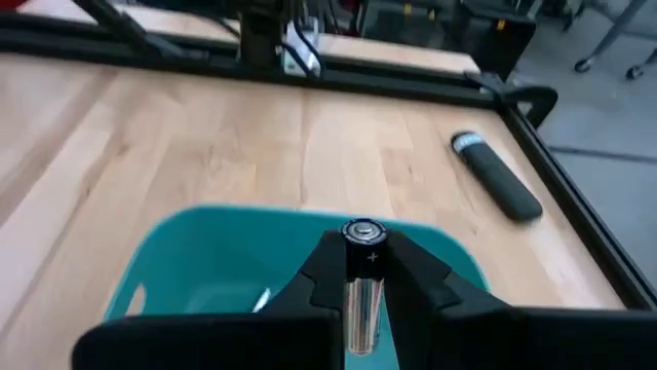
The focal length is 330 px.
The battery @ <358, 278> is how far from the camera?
99 millimetres.

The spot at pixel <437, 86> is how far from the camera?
501 millimetres.

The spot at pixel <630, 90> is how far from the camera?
2851 millimetres.

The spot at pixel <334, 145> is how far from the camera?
390 millimetres.

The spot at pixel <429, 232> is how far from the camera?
225 millimetres.

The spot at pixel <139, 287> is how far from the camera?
190 millimetres.

